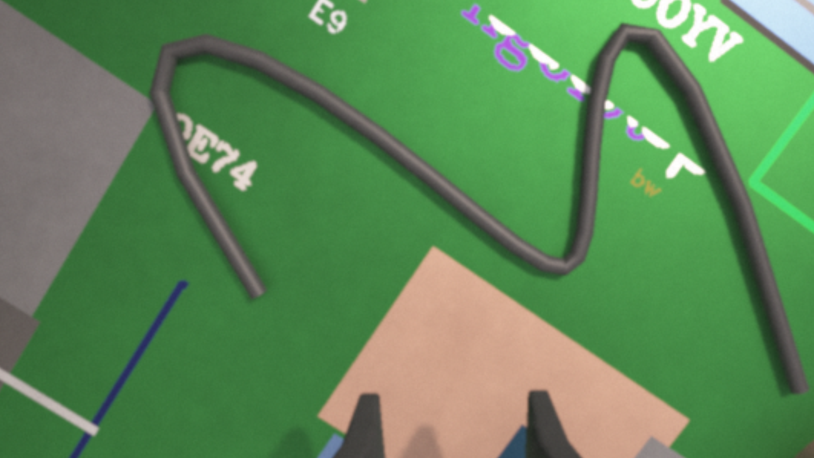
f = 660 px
Q: Given the wrist camera frame, should the end effector be moved up or down to point directly at pixel 428,8?
A: up
Q: What's the forward offset of pixel 428,8 from the fingertips along the tool axis (centimeters)?
A: 7.5 cm
Q: Along the gripper's pointing direction, how far is the fingertip plane from pixel 13,382 (centimeters)?
A: 3.9 cm
